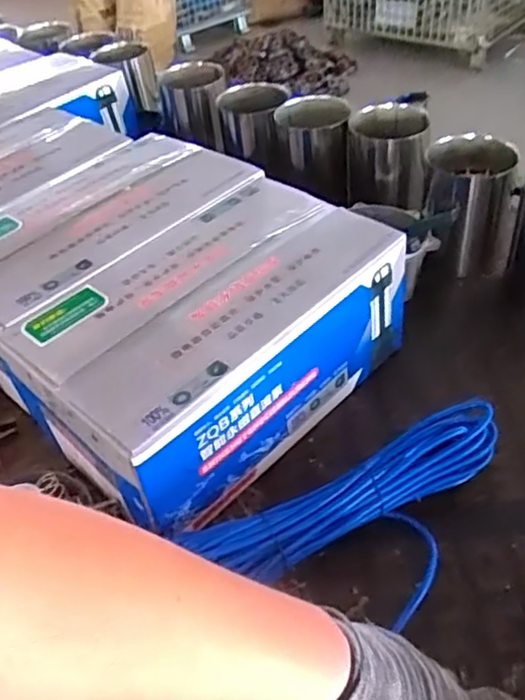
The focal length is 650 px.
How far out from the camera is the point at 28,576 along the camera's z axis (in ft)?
0.828

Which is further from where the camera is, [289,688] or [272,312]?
[272,312]

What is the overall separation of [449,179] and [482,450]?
16.59 inches

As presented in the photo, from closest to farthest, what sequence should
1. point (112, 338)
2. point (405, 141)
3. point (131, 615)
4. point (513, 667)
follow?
point (131, 615), point (513, 667), point (112, 338), point (405, 141)

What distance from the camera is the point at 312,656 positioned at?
1.110 ft

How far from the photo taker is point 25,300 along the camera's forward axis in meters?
0.704

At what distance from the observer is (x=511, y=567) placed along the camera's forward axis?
2.019 ft

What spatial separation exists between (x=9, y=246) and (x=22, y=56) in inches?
29.98

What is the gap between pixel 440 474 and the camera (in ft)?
2.136

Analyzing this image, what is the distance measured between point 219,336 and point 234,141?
622 mm

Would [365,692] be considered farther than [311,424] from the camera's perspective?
No

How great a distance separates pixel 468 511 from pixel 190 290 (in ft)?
1.207

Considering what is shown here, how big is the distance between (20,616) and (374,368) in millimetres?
610

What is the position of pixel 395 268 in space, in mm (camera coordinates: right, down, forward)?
(152, -94, 739)

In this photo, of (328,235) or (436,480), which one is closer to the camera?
(436,480)

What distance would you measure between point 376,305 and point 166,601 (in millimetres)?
505

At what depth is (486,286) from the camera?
92.1 cm

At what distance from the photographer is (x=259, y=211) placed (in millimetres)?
784

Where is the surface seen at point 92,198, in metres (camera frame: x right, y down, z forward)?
(-0.221, -0.197, 0.845)

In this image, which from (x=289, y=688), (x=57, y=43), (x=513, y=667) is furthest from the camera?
(x=57, y=43)

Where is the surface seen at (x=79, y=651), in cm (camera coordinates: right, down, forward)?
(-7.4, 12.3, 26.3)

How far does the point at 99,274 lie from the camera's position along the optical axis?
28.33 inches

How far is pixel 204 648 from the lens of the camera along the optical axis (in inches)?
11.77
